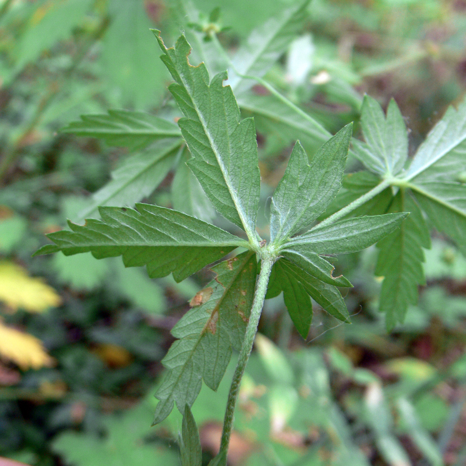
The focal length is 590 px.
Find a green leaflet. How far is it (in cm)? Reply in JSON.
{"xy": [147, 239], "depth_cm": 12.0}
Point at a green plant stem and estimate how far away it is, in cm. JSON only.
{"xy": [246, 348], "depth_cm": 11.0}
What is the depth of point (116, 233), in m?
0.120
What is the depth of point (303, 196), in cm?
12.0
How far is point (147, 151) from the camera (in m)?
0.160
